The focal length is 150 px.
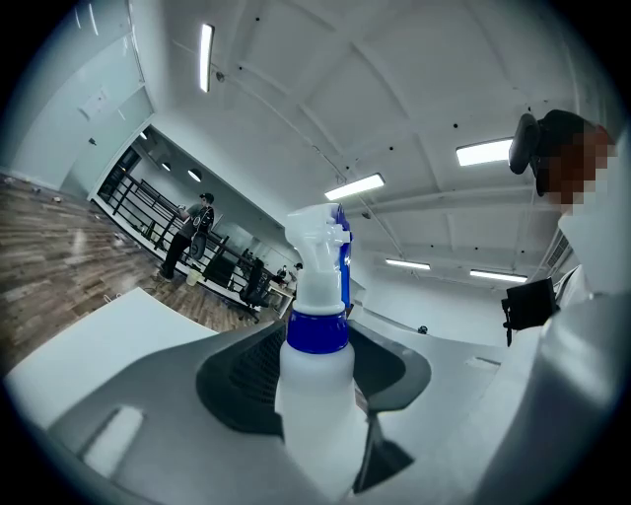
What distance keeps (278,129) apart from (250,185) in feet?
4.61

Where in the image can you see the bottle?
[318, 395]

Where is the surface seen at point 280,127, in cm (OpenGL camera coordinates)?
(-73.7, 261.7, -259.9)

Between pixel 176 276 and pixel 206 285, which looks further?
pixel 206 285

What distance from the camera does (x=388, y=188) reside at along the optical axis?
268.3 centimetres

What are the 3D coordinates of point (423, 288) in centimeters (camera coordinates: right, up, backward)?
(323.8, -113.6, -382.3)

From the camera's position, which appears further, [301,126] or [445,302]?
[445,302]

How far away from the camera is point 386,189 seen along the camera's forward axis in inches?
107.40

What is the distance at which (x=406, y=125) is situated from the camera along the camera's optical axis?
154.3 cm

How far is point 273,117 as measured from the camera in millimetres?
2421

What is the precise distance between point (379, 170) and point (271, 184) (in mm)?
2422

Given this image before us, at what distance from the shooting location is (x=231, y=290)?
3.45 metres

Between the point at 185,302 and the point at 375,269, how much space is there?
5.58 meters

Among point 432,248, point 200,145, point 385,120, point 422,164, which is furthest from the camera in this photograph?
point 432,248

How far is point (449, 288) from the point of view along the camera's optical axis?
325.6 cm

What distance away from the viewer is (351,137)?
2.21 metres

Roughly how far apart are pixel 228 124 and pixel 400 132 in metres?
3.64

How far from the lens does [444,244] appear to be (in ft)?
9.15
